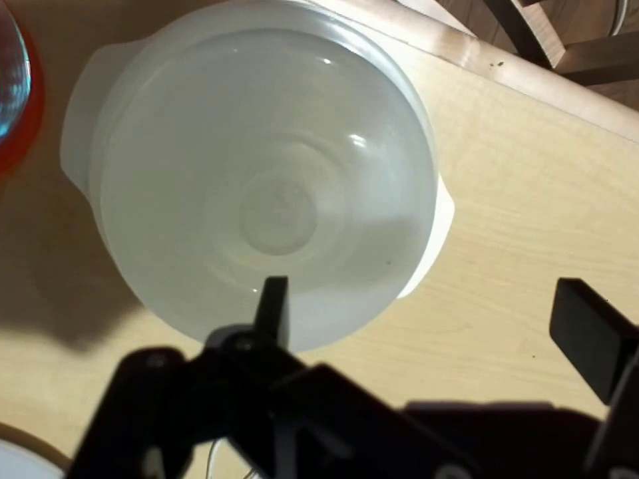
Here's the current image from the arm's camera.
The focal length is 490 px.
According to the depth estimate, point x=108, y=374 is 41.8 centimetres from the camera.
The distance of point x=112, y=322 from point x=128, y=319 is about 1.3 centimetres.
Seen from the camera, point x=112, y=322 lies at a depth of 40.3 centimetres.
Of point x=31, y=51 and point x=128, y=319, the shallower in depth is point x=31, y=51.
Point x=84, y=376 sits 41.5 centimetres from the camera.
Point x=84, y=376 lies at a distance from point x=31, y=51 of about 25.6 centimetres.
